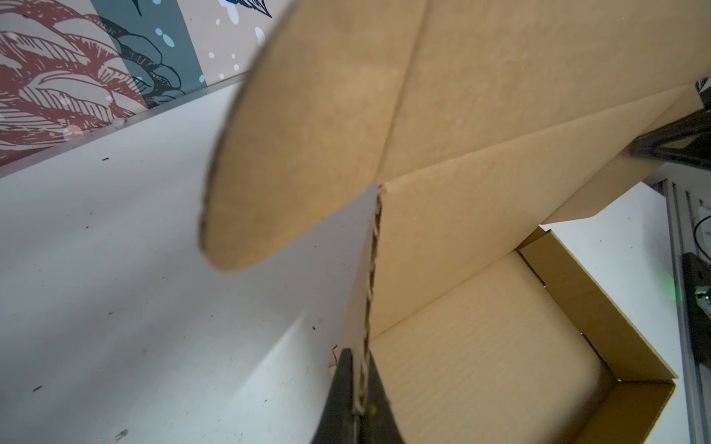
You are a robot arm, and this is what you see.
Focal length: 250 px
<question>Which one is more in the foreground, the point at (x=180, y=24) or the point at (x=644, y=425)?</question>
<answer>the point at (x=644, y=425)</answer>
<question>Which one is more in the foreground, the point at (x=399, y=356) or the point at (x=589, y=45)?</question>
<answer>the point at (x=589, y=45)</answer>
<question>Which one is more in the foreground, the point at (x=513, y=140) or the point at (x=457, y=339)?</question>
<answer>the point at (x=513, y=140)</answer>
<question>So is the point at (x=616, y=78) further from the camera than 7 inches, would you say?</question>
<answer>no</answer>
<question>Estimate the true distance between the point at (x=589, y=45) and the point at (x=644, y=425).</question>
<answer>roughly 11.9 inches</answer>
